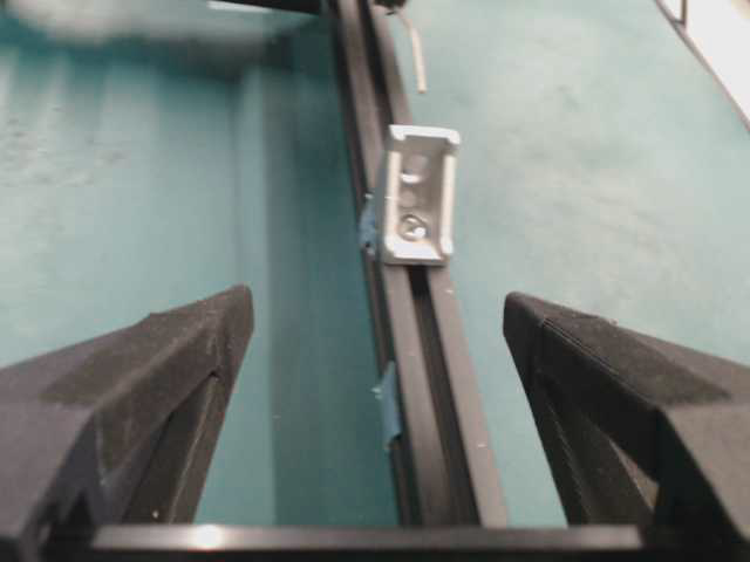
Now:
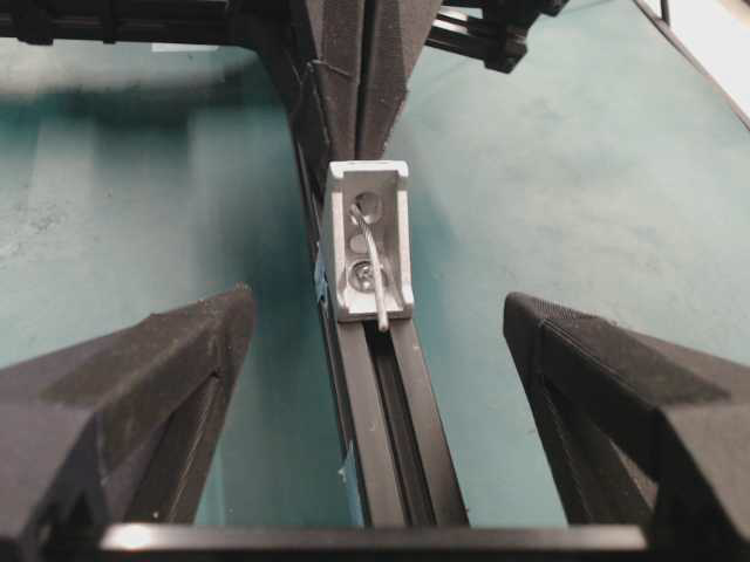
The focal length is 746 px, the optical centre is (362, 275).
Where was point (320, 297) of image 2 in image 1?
[365, 243]
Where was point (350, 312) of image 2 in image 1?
[397, 256]
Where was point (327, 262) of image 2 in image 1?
[377, 212]
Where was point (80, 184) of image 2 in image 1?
[144, 125]
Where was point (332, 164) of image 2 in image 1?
[392, 127]
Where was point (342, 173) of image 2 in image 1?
[403, 136]
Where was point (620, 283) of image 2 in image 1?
[622, 259]
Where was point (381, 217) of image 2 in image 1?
[428, 177]
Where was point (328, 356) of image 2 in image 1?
[371, 294]
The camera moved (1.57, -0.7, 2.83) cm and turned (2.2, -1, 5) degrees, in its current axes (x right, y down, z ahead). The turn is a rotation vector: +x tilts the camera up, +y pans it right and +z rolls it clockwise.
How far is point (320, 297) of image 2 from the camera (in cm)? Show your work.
Same point in image 1: (365, 243)
Lens distortion: small
With the camera's turn undone = (365, 243) rotated by (-2.2, 1, -5) degrees = (376, 271)
Shift in x = 376 - 320 = 56 px
Pixels from centre = 376 - 362 = 14 px
Depth = (focal length × move right - pixels from centre × move ahead) / shift = (746 × 1.57 - 14 × 2.83) / 56 = (1171.22 - 39.62) / 56 = 1131.6 / 56 = 20.2 cm
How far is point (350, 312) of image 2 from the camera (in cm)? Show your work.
Same point in image 1: (397, 256)
Lens distortion: small
With the camera's turn undone = (397, 256) rotated by (-2.2, 1, -5) degrees = (409, 281)
Shift in x = 409 - 350 = 59 px
Pixels from centre = 409 - 362 = 47 px
Depth = (focal length × move right - pixels from centre × move ahead) / shift = (746 × 1.57 - 47 × 2.83) / 59 = (1171.22 - 133.01) / 59 = 1038.21 / 59 = 17.6 cm
